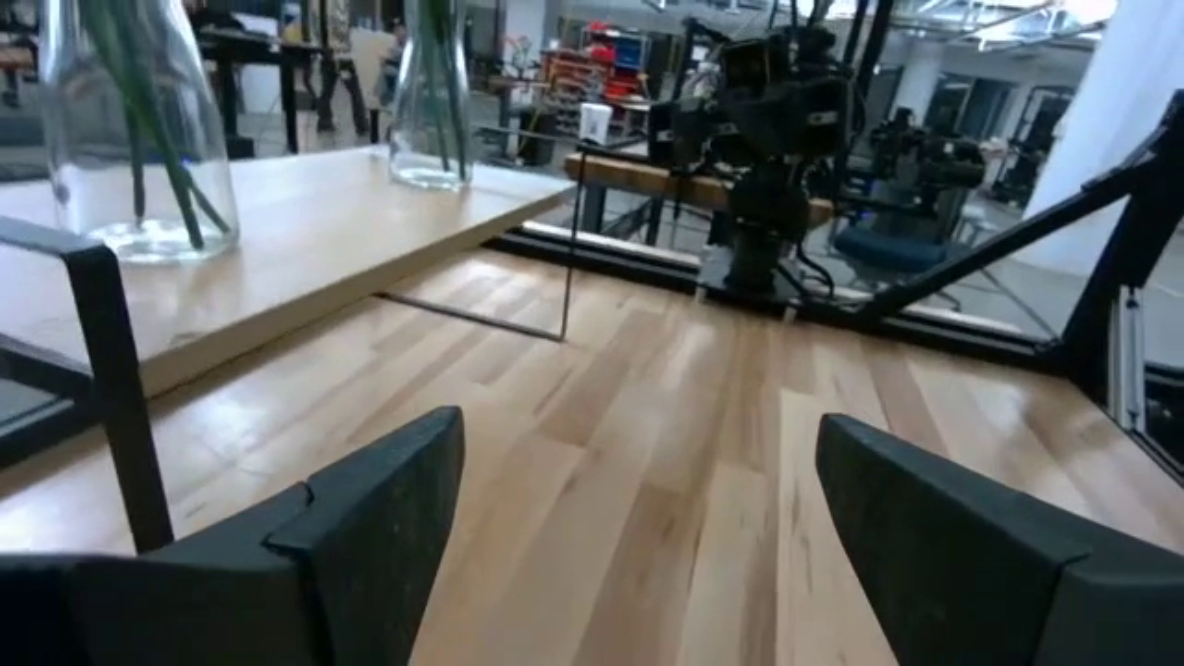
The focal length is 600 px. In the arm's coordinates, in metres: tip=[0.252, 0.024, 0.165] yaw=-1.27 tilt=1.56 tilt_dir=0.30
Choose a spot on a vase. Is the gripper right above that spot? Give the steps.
Vase: pixel (134, 121)
Where the gripper would land: below the picture
Offset right in the picture ≈ -0.182 m
Offset up in the picture ≈ 0.131 m
Picture right, in the arm's axes = (cos(yaw), sin(yaw)) = (cos(-1.27), sin(-1.27)) = (0.296, -0.955)
Picture up, in the arm's axes = (-sin(yaw), cos(yaw)) = (0.955, 0.296)
Move = offset right × picture right + offset up × picture up = -0.182 × (0.296, -0.955) + 0.131 × (0.955, 0.296) = (0.071, 0.213) m
Goal = tip + move = (0.252, 0.024) + (0.071, 0.213) = (0.323, 0.237) m
Length of the move = √(0.071² + 0.213²) = 0.225 m
Lined up (within 0.02 m)? 0.225 ≥ 0.02, so no
